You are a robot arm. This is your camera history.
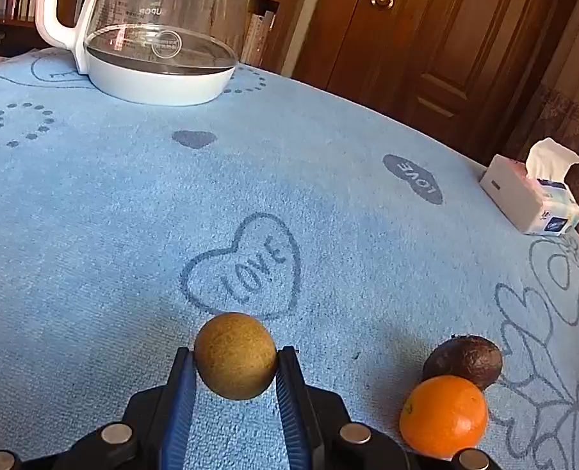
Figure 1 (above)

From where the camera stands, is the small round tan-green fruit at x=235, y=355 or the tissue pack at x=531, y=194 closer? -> small round tan-green fruit
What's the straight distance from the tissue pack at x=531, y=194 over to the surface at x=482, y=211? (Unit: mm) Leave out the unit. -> 68
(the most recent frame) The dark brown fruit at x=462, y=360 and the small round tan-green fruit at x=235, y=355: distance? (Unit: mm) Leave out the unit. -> 112
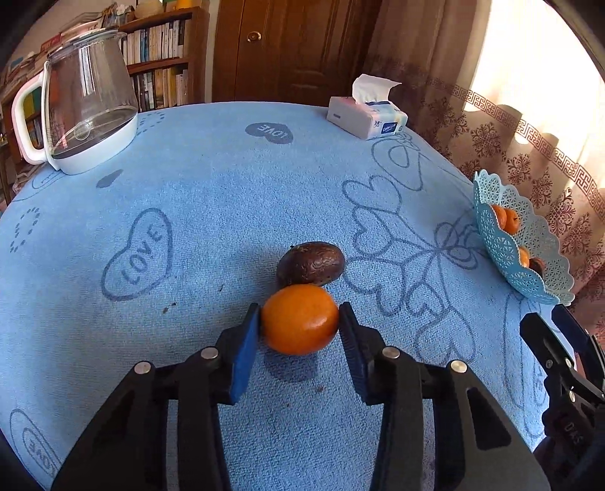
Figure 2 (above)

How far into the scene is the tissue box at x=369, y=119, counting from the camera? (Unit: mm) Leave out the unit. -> 302
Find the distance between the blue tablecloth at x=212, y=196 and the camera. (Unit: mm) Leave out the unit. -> 186
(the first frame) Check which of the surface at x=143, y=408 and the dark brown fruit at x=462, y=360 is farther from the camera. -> dark brown fruit at x=462, y=360
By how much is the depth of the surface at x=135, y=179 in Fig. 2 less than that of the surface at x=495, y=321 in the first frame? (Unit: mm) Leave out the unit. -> 57
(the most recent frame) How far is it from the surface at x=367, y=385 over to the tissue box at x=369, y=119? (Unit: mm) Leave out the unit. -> 349
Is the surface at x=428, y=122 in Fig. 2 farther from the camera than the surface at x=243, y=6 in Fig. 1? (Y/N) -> Y
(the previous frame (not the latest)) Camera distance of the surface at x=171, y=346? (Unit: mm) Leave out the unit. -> 150
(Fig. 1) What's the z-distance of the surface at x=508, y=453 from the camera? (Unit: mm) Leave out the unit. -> 164
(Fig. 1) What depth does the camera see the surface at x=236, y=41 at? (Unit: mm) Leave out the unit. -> 341
